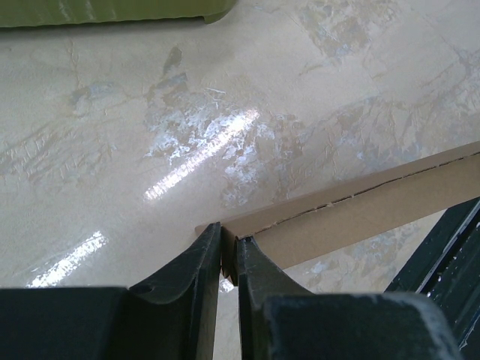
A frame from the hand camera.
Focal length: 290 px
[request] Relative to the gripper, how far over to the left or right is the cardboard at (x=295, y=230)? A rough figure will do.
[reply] right by 0.03 m
